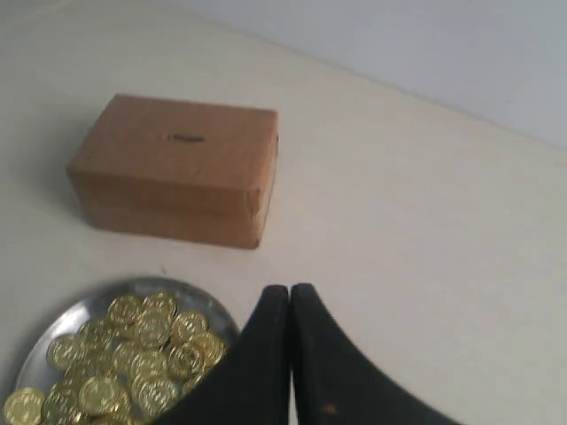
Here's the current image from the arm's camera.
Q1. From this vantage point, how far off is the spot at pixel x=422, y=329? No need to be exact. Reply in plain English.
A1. Somewhere near 432 millimeters.

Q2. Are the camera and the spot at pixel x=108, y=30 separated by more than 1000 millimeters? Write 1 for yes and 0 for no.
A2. 0

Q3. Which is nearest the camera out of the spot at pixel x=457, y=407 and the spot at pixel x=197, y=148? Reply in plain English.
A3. The closer one is the spot at pixel x=457, y=407.

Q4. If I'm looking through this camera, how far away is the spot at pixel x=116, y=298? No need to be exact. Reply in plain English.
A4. I'd say 441 millimeters.

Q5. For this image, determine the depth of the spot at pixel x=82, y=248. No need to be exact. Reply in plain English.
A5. It's roughly 493 millimeters from the lens.

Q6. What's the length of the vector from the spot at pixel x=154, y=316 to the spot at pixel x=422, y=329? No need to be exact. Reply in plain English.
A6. Straight line: 263 millimeters.

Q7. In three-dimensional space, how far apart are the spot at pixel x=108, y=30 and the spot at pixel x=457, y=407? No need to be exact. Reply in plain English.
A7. That's roughly 821 millimeters.

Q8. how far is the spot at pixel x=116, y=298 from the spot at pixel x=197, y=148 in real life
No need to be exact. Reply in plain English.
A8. Straight line: 172 millimeters.

